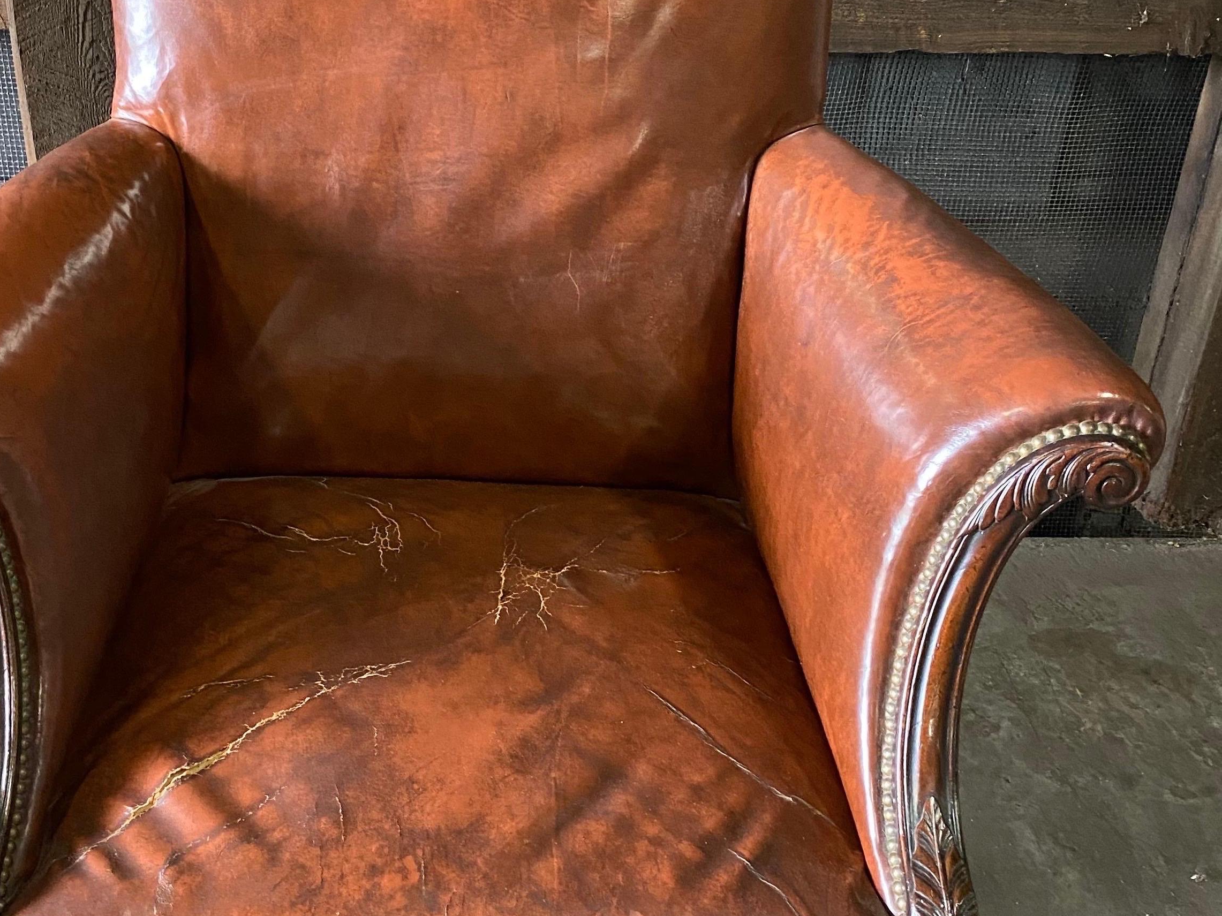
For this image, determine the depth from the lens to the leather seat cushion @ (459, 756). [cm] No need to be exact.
The depth is 112 centimeters.
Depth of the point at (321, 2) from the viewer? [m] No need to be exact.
About 1.39 meters.
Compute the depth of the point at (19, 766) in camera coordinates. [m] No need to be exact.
The depth is 1.07 meters.
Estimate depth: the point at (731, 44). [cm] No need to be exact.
The camera is 139 centimeters from the point at (731, 44).
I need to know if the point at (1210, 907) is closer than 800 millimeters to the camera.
No.
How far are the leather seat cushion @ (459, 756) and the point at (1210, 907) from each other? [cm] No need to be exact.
That's roughly 88 centimeters.
